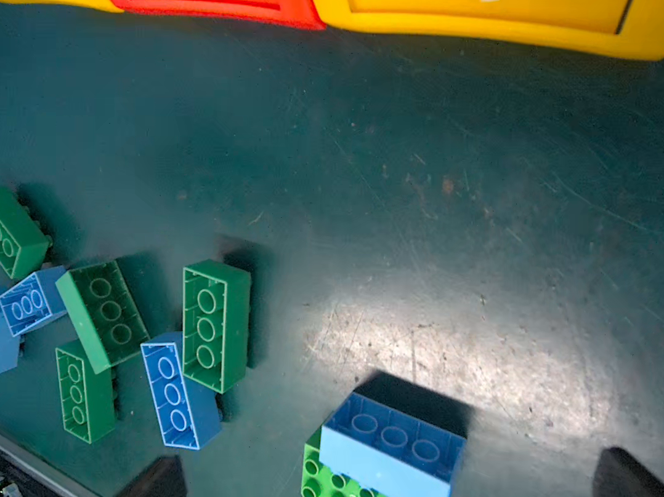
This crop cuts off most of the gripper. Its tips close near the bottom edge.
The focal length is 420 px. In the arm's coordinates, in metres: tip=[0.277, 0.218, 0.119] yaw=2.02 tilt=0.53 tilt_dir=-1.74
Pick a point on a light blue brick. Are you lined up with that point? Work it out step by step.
Light blue brick: at (392, 461)
Where the gripper would land: (467, 325)
Error right in the picture ~ -0.025 m
Error up in the picture ~ -0.052 m
Picture right, in the arm's axes = (cos(yaw), sin(yaw)) = (cos(2.02), sin(2.02)) = (-0.434, 0.901)
Picture up, in the arm's axes = (-sin(yaw), cos(yaw)) = (-0.901, -0.434)
Move = error right * picture right + error up * picture up = -0.025 * (-0.434, 0.901) + (-0.052) * (-0.901, -0.434) = (0.058, 0.000) m
Goal = tip + move = (0.277, 0.218) + (0.058, 0.000) = (0.335, 0.218) m
Distance to move = sqrt(0.058**2 + 0.000**2) = 0.058 m
Lined up (within 0.02 m)? 0.058 >= 0.02, so no
